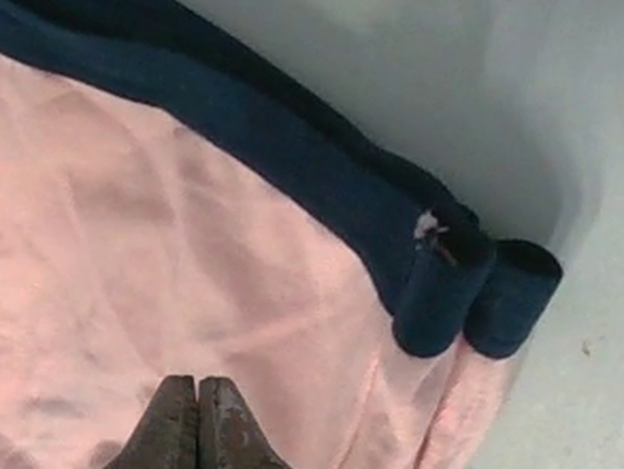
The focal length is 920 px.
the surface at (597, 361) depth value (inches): 5.8
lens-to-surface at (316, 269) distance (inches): 6.5
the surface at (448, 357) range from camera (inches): 6.0
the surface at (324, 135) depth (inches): 6.0
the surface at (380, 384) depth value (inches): 6.4
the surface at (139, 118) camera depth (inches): 6.9
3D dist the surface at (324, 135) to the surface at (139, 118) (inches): 1.6
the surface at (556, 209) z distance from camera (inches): 5.6
